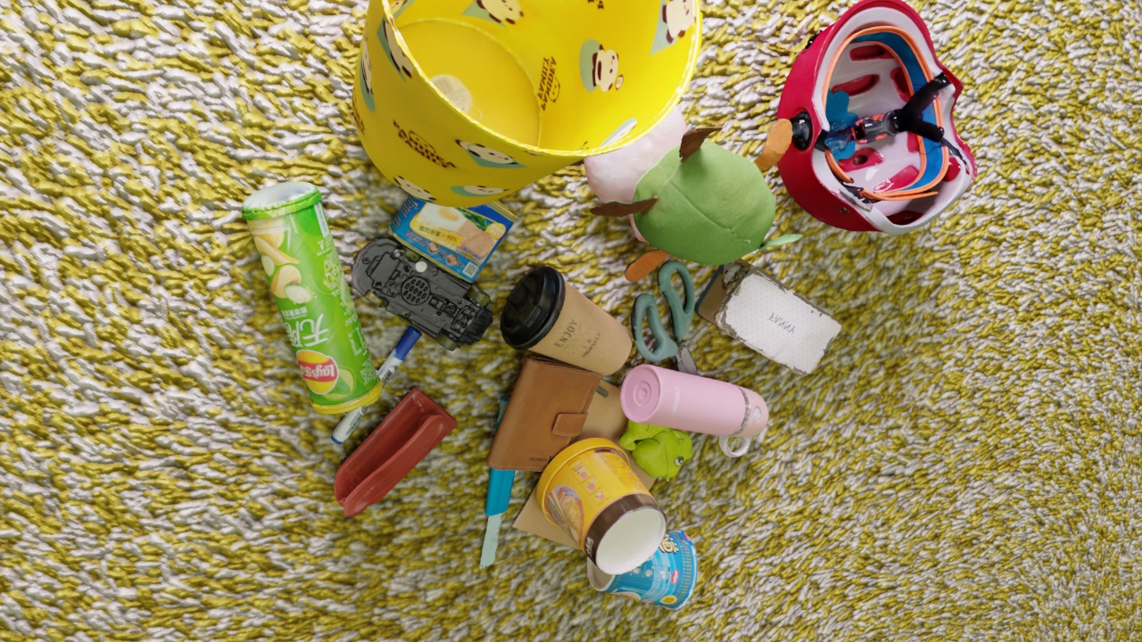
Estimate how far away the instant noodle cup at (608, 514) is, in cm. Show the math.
Edge pixels: (556, 454), (651, 555)
Physical span across the view: about 15.6 cm
Span in pixels = sqrt((651 - 556)^2 + (555 - 454)^2) = 139 px
Focal length: about 820 px
Distance from the camera = focal length * physical span / span in pixels = 820 * 15.6 / 139 = 92.0 cm
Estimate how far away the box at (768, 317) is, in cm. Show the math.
Edge pixels: (710, 280), (823, 355)
Physical span across the view: about 16.2 cm
Span in pixels = sqrt((823 - 710)^2 + (355 - 280)^2) = 136 px
Distance from the camera = focal length * physical span / span in pixels = 820 * 16.2 / 136 = 97.7 cm
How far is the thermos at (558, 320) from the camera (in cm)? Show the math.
Edge pixels: (514, 286), (618, 370)
Physical span across the view: about 14.2 cm
Span in pixels = sqrt((618 - 514)^2 + (370 - 286)^2) = 134 px
Distance from the camera = focal length * physical span / span in pixels = 820 * 14.2 / 134 = 86.9 cm
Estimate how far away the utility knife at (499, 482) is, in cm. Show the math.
Edge pixels: (506, 396), (485, 568)
Physical span across the view: about 20.0 cm
Span in pixels = sqrt((506 - 485)^2 + (568 - 396)^2) = 173 px
Distance from the camera = focal length * physical span / span in pixels = 820 * 20.0 / 173 = 94.8 cm
